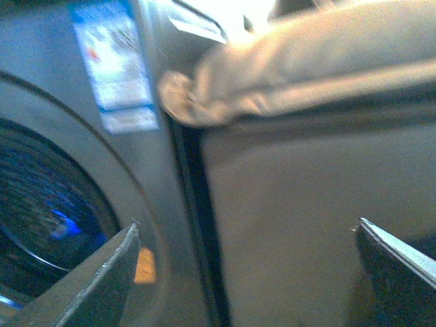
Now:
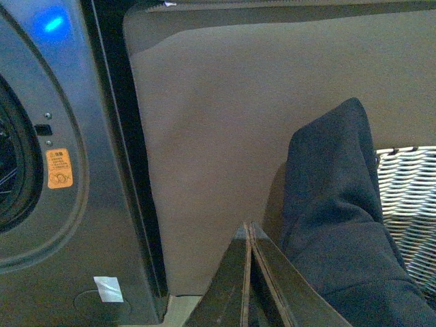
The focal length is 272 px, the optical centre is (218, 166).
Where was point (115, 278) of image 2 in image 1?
out of view
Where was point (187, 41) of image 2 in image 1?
[259, 157]
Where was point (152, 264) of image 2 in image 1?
out of view
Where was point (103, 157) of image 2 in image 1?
[180, 256]
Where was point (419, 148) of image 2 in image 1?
out of view
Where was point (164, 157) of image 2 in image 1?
[236, 255]
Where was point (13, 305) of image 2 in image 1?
out of view
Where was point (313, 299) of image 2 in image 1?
on the gripper
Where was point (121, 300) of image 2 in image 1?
out of view
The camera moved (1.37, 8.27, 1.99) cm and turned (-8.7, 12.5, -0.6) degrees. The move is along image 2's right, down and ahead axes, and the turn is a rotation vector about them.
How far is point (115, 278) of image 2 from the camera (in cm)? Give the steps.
Match in image 1: out of view, so can't triangulate
Depth by eye ≈ 49.2 cm
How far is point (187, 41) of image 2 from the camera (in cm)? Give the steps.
Match in image 1: (259, 157)
Lens distortion: small
Corrected for the turn = (259, 157) rotated by (8.7, -12.5, 0.6) degrees = (200, 115)
Disparity in y = 115 - 41 = 74 px
Pixels from centre = 115 - 166 = -51 px
Depth = (focal length · move down - pixels from centre · move ahead) / disparity = (272 · 8.27 - (-51) · 1.99) / 74 = (2249.44 - (-101.49)) / 74 = 2350.93 / 74 = 31.8 cm
